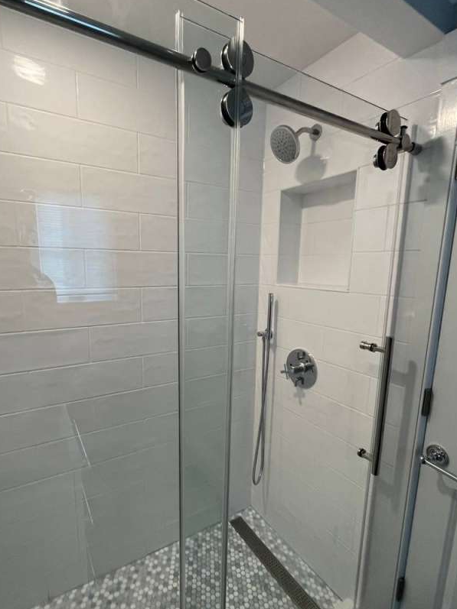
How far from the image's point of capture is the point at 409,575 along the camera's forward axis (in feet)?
3.77

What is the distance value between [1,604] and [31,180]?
1719 millimetres

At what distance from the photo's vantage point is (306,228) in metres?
1.61

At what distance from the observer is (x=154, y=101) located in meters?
1.33

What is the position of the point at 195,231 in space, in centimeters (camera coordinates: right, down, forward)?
(-10, -22, 96)

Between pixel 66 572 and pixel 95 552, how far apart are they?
5.3 inches

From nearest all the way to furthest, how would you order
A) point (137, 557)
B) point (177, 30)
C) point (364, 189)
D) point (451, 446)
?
point (177, 30) → point (451, 446) → point (364, 189) → point (137, 557)

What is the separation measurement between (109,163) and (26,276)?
1.80 feet

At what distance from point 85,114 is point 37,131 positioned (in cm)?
20

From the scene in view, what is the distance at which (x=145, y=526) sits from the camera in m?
1.52

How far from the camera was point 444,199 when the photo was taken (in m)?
1.01

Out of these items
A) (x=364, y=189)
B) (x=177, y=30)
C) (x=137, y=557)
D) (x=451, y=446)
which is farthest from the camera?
(x=137, y=557)

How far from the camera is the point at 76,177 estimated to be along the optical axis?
119 centimetres

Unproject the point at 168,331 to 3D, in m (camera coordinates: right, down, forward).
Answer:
(-0.29, 0.13, 1.46)

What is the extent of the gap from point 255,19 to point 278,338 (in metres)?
1.32

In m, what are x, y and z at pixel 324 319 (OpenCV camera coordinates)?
(0.42, 0.07, 1.43)

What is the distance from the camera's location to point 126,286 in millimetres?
1344

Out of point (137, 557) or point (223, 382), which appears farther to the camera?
point (137, 557)

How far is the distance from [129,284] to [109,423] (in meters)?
0.64

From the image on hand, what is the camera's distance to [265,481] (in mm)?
1793

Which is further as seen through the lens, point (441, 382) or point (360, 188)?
point (360, 188)

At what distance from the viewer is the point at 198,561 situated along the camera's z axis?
0.96 m
